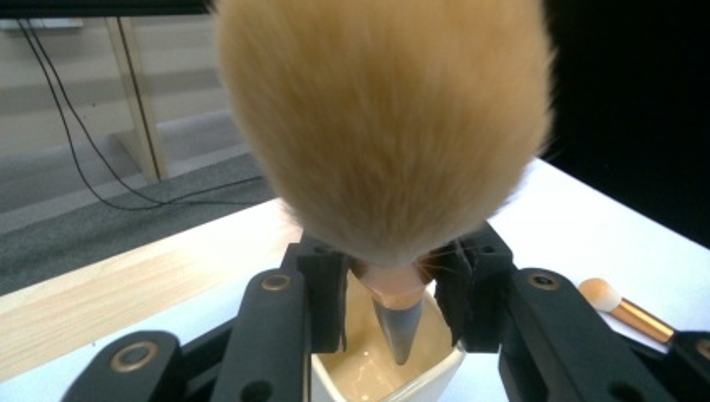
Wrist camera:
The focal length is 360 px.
<question>Any idea how far the glossy cup near x=377, y=374 is from pixel x=610, y=280 in inches? Roughly is fine. Just the number.</question>
<answer>11</answer>
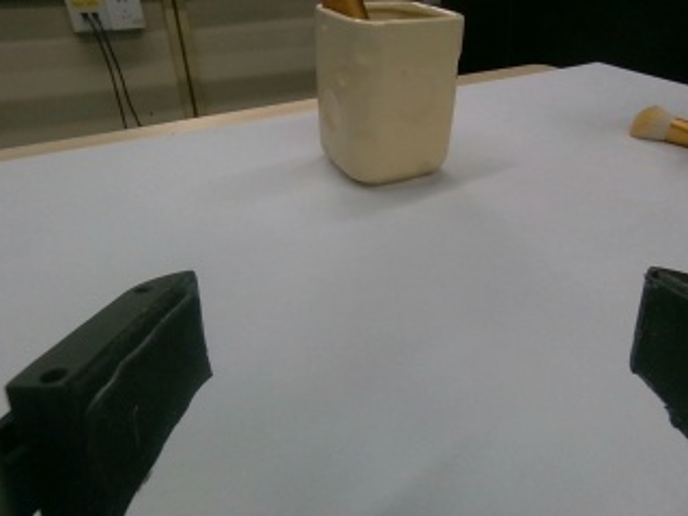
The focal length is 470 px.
<question>Any idea how far the cup near x=390, y=91 is from pixel x=327, y=222 in inches? Roughly is fine. Just the number.</question>
<answer>4</answer>
